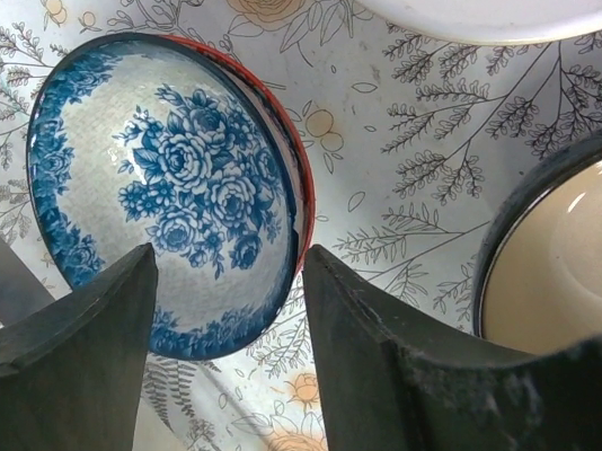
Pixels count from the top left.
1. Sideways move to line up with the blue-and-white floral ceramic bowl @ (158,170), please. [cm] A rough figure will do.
left 3
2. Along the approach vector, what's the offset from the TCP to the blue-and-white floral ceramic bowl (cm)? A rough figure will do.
4
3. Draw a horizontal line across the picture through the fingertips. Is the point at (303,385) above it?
no
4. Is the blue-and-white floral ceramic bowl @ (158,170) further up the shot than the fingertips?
yes
